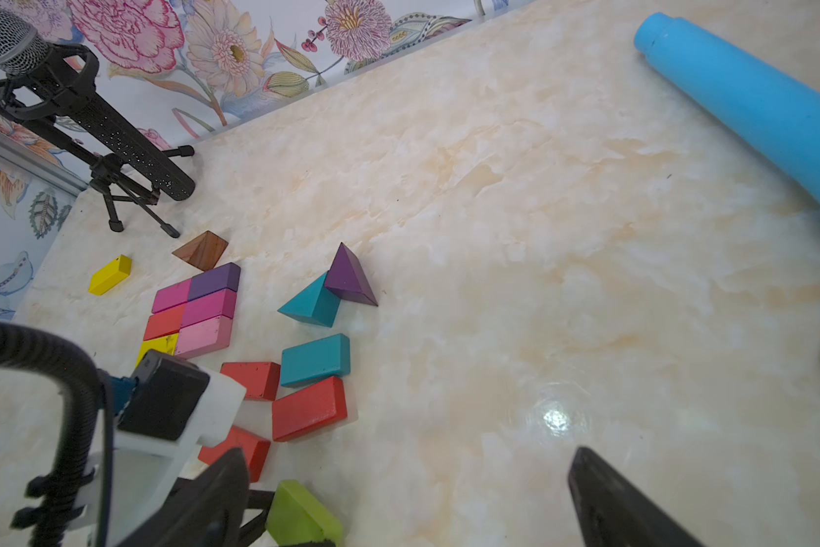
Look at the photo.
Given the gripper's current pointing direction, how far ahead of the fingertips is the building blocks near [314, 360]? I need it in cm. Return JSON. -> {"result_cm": 15.6}
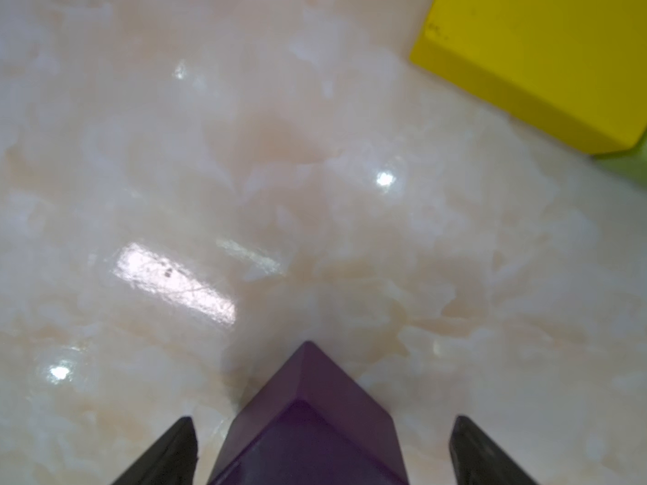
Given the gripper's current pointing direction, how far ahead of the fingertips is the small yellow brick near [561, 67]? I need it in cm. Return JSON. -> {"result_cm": 2.6}
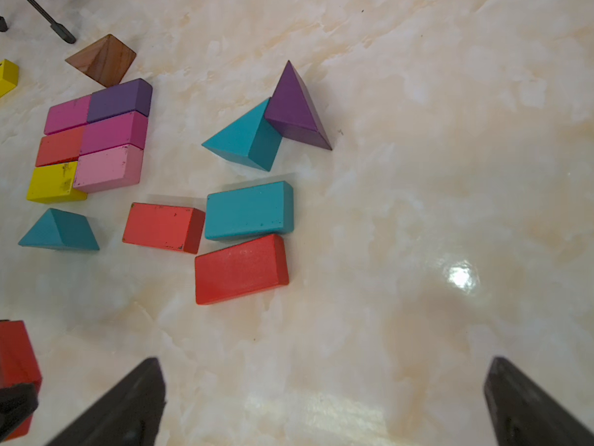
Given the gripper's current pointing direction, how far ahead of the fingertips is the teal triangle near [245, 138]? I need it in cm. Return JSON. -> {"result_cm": 14.6}
